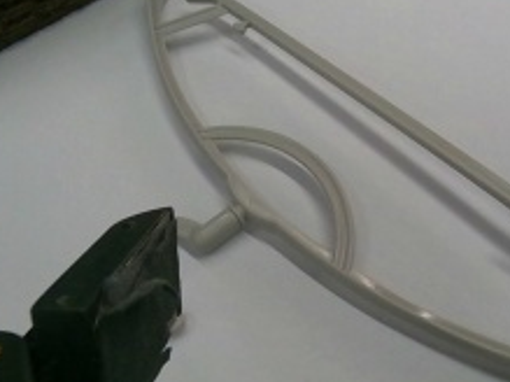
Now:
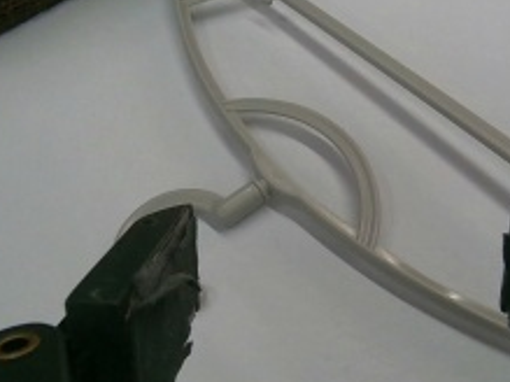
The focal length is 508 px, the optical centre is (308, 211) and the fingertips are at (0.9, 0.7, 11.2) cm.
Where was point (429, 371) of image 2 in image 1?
out of view
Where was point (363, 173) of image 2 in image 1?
[337, 197]
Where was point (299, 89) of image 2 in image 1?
[274, 116]
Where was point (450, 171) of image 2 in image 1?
[421, 193]
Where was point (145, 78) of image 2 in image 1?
[121, 107]
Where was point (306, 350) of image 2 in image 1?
[284, 373]
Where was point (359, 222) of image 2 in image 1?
[334, 246]
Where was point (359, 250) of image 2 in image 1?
[335, 273]
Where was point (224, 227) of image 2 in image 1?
[202, 253]
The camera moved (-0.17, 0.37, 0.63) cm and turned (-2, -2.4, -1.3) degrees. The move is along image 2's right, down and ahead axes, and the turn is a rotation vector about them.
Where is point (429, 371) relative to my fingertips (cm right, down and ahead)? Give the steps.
Match in image 1: out of view, so can't triangulate
Depth: about 21.7 cm
Right of the camera = (x - centre x) * depth / focal length = (429 - 308) * 21.7 / 508 = 5.2 cm
Down from the camera = (y - centre y) * depth / focal length = (371 - 211) * 21.7 / 508 = 6.8 cm
Offset = (right, down, depth) - fingertips = (5.2, 6.8, 21.7) - (0.9, 0.7, 11.2) = (4.3, 6.1, 10.5) cm
If I closed now, would that point be between the fingertips? no
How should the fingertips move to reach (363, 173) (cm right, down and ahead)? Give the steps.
Match in image 1: (337, 197)
Lens distortion: small
Without the rotation = (337, 197) rotated by (2, 2.4, 1.3) degrees = (359, 180)
Parallax in y = 180 - 173 = 7 px, too small to triangulate
Depth: about 27.1 cm
Right of the camera = (x - centre x) * depth / focal length = (363 - 308) * 27.1 / 508 = 2.9 cm
Down from the camera = (y - centre y) * depth / focal length = (173 - 211) * 27.1 / 508 = -2.0 cm
Offset = (right, down, depth) - fingertips = (2.9, -2.0, 27.1) - (0.9, 0.7, 11.2) = (2.0, -2.7, 15.9) cm
If I closed now, would that point be between the fingertips? no
